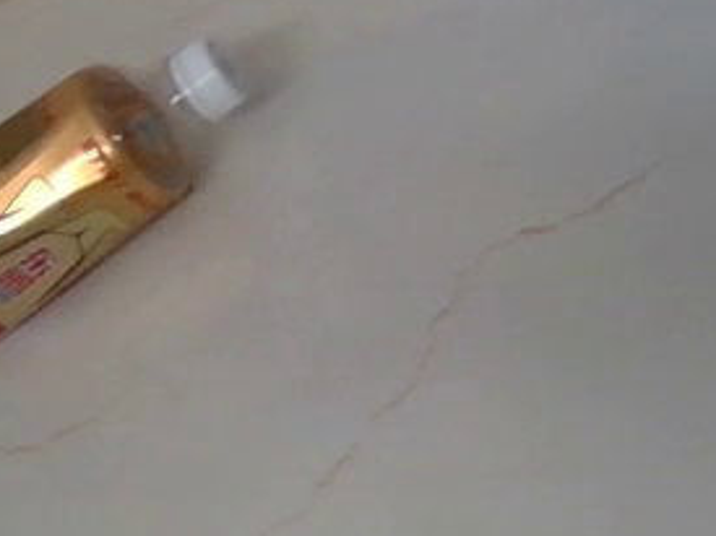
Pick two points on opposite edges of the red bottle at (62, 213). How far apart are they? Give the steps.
Physical size ≈ 6.7 cm
Opposite edges: (0, 124), (97, 262)
Apparent size = √((97 - 0)² + (262 - 124)²) = 169 px
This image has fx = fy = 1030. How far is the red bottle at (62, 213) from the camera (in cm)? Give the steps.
Depth = focal length × physical size / apparent size = 1030 × 6.7 / 169 = 40.8 cm
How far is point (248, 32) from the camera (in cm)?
46.5
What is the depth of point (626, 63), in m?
0.345
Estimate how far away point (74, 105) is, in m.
0.396
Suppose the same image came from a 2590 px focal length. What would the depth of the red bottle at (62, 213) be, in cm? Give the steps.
Depth = focal length × physical size / apparent size = 2590 × 6.7 / 169 = 102.7 cm
